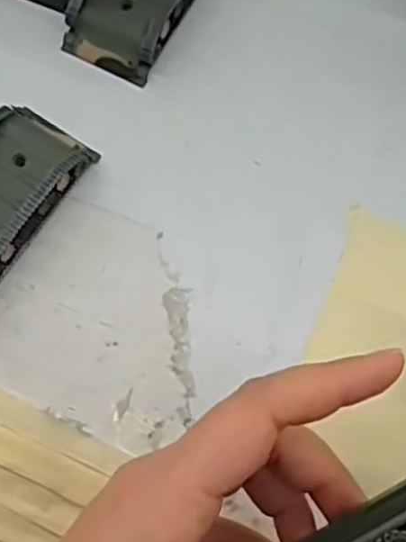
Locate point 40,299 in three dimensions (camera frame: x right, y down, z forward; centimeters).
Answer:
(-6.7, 1.2, 29.8)

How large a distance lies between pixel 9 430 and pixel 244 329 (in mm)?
102

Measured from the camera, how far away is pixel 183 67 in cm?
33.6

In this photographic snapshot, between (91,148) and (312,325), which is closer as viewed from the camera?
(312,325)

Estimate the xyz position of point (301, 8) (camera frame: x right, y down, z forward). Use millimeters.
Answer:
(46, -121, 351)

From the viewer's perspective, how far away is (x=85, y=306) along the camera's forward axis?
29.7cm

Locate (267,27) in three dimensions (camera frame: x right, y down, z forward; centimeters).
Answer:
(3.0, -11.1, 34.6)

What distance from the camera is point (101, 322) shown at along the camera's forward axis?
0.295 m

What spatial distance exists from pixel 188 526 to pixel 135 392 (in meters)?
0.108

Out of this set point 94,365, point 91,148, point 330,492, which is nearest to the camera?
point 330,492

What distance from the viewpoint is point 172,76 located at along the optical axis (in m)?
0.334

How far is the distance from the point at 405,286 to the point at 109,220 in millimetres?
128

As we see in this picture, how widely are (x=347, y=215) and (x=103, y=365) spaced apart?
0.394 ft

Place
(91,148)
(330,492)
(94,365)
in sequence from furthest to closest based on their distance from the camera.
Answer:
1. (91,148)
2. (94,365)
3. (330,492)

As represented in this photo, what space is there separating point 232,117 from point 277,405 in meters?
0.171

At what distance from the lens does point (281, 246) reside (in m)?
0.306

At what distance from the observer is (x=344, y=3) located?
0.352 m

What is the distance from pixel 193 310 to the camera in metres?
0.297

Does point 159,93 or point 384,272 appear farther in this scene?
point 159,93

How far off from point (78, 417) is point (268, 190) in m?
0.125

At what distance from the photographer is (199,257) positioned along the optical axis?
0.306 meters

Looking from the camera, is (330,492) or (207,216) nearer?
(330,492)

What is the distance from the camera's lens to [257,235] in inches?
12.14
